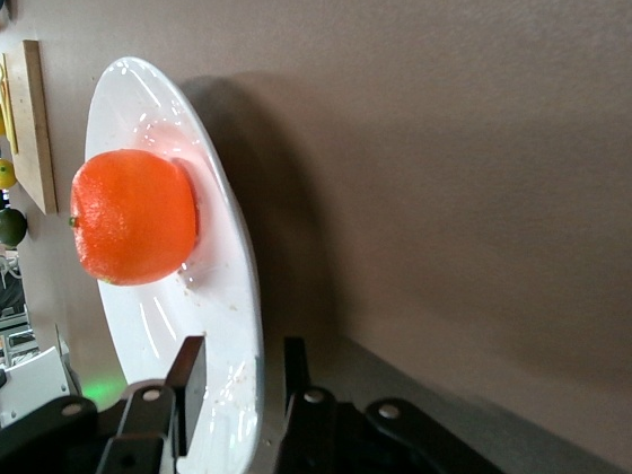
[request] i need the depth for the orange at (131, 196)
Use mm. Return JSON.
[reply] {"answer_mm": 208}
[request] I need the width of the orange at (131, 196). Use mm. Return JSON.
[reply] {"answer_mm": 63}
